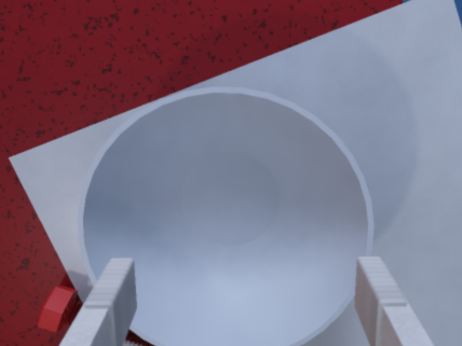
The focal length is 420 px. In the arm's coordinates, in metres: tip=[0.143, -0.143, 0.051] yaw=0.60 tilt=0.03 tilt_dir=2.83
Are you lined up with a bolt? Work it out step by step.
Bolt: pixel (66, 312)
Where the gripper would land: (249, 149)
Offset right in the image ≈ -0.119 m
Offset up in the image ≈ -0.104 m
Image right, in the arm's axes = (cos(yaw), sin(yaw)) = (cos(0.60), sin(0.60)) = (0.825, 0.565)
Image up, in the arm's axes = (-sin(yaw), cos(yaw)) = (-0.565, 0.825)
Move = offset right × image right + offset up × image up = -0.119 × (0.825, 0.565) + (-0.104) × (-0.565, 0.825) = (-0.039, -0.153) m
New position = tip + move = (0.143, -0.143) + (-0.039, -0.153) = (0.104, -0.296) m
Distance to move = √((-0.039)² + (-0.153)²) = 0.158 m
Lined up (within 0.02 m)? 0.158 ≥ 0.02, so no
